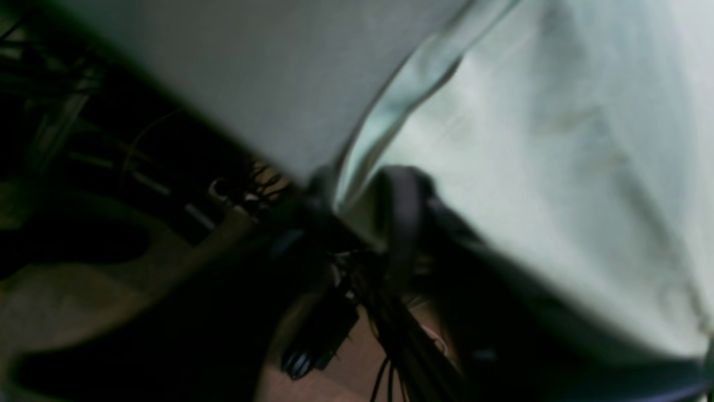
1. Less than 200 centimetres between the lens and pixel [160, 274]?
Yep
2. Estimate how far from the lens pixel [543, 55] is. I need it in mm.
Somewhere near 155 millimetres.
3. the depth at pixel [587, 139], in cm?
Roughly 16.4 centimetres from the viewpoint.
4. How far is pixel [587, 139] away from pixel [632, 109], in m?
Just about 0.036 metres.
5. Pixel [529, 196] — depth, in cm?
It's roughly 16.3 centimetres from the lens.
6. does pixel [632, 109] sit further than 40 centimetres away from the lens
Nope
